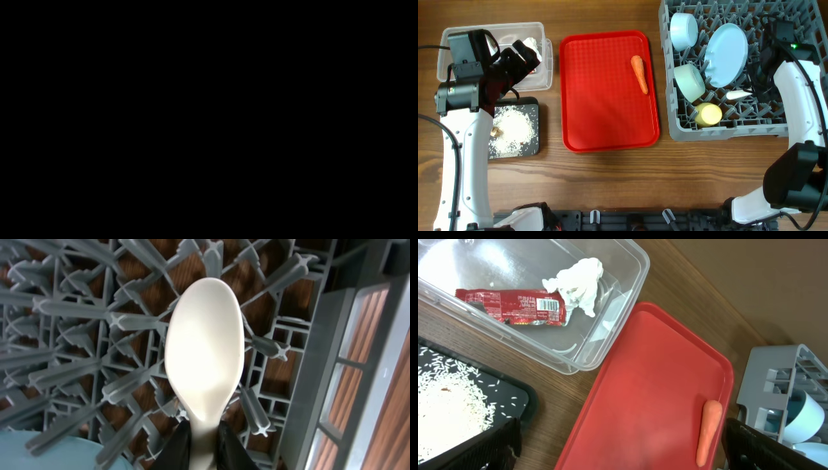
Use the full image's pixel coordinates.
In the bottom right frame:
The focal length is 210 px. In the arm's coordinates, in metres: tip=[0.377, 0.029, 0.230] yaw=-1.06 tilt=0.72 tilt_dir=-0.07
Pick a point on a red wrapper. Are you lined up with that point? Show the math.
Red wrapper: pixel (514, 303)
Spot straight below the gripper: (551, 395)
Gap right in the picture ~ -0.058 m
Gap up in the picture ~ 0.124 m
Picture right, in the arm's axes = (cos(yaw), sin(yaw)) = (cos(-1.06), sin(-1.06)) = (0.489, -0.872)
Picture up, in the arm's axes = (-sin(yaw), cos(yaw)) = (0.872, 0.489)
Move = gap right * picture right + gap up * picture up = -0.058 * (0.489, -0.872) + 0.124 * (0.872, 0.489) = (0.080, 0.111) m
Target = tip + move = (0.377, 0.029) + (0.080, 0.111) = (0.457, 0.140) m
Length of the move = sqrt(0.080**2 + 0.111**2) = 0.137 m
Lined up (within 0.02 m)? 0.137 >= 0.02, so no
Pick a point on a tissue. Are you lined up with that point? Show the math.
Tissue: pixel (575, 284)
Spot straight below the gripper: (551, 395)
Gap right in the picture ~ 0.018 m
Gap up in the picture ~ 0.161 m
Picture right, in the arm's axes = (cos(yaw), sin(yaw)) = (cos(-1.06), sin(-1.06)) = (0.489, -0.872)
Picture up, in the arm's axes = (-sin(yaw), cos(yaw)) = (0.872, 0.489)
Move = gap right * picture right + gap up * picture up = 0.018 * (0.489, -0.872) + 0.161 * (0.872, 0.489) = (0.149, 0.063) m
Target = tip + move = (0.377, 0.029) + (0.149, 0.063) = (0.526, 0.092) m
Length of the move = sqrt(0.149**2 + 0.063**2) = 0.162 m
Lined up (within 0.02 m)? 0.162 >= 0.02, so no
